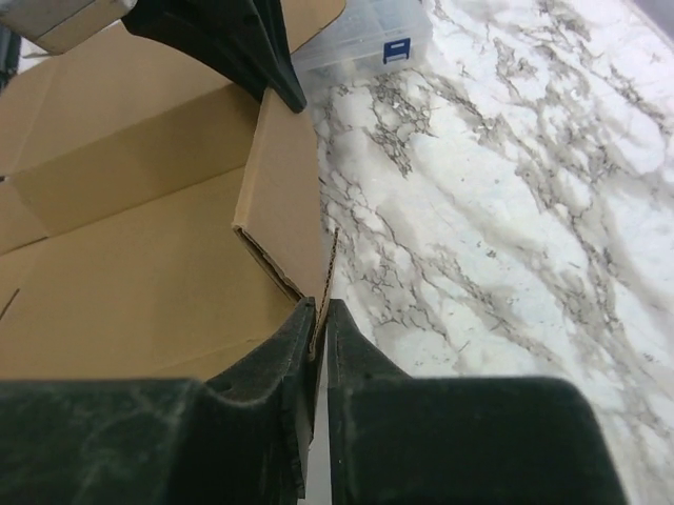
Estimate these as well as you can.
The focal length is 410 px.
Input: From the camera's point of view, is the point at [61, 263] more than 7 in away?
Output: Yes.
Input: What is the distance between the point at [618, 444] and the point at [61, 263], measured point to point?
Output: They're about 17.1 in apart.
Input: Give me the depth of the point at [222, 27].
Output: 8.1 in, roughly.
Input: I'd like the distance from the camera to the point at [335, 76].
Output: It's 17.1 in away.
Input: Tell me how far into the scene the point at [618, 444] sits, measured from the camera.
Output: That's 10.7 in.
